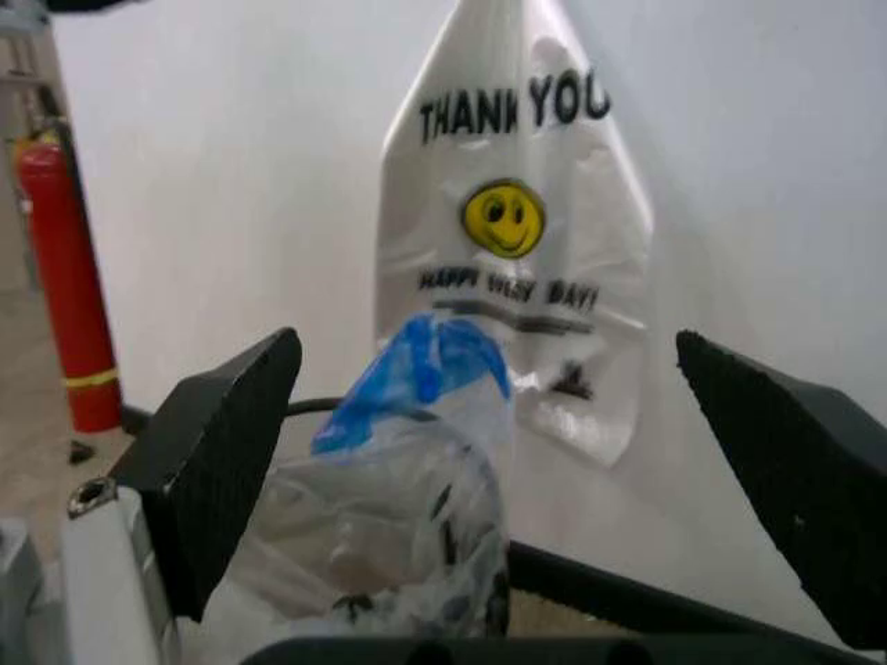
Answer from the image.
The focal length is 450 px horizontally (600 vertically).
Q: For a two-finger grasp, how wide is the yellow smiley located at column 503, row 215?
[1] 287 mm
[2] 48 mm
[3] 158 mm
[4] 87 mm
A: [4] 87 mm
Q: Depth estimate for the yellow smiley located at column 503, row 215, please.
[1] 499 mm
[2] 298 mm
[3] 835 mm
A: [1] 499 mm
